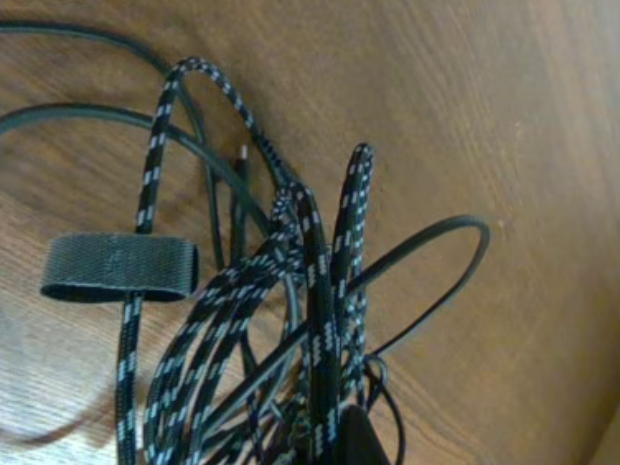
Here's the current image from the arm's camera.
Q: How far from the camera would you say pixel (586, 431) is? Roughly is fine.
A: Approximately 76 centimeters.
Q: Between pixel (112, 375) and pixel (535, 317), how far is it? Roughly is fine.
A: Approximately 41 centimeters.
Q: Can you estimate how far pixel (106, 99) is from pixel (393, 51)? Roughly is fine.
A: Approximately 15 centimeters.
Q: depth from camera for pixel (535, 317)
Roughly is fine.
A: Approximately 51 centimeters.
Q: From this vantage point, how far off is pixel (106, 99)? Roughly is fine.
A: Approximately 20 centimeters.
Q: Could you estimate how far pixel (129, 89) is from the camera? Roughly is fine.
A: Approximately 20 centimeters.
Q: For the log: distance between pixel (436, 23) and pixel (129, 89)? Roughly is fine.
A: Approximately 18 centimeters.
